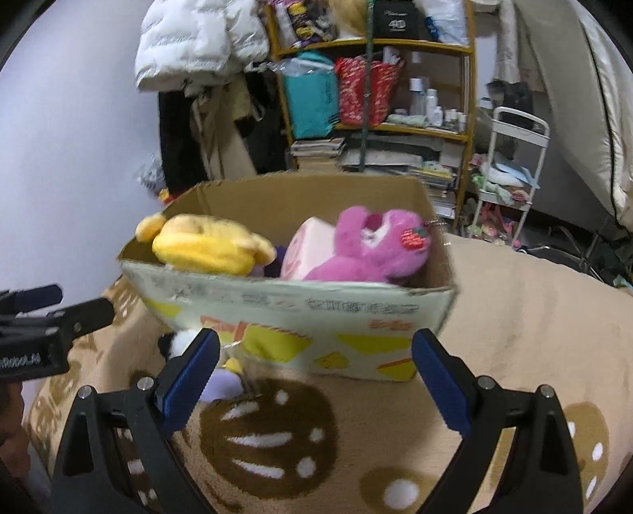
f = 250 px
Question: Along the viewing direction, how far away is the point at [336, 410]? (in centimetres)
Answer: ~17.0 centimeters

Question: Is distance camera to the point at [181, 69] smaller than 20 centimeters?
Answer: no

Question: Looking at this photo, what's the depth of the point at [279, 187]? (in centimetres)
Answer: ~24.7 centimeters

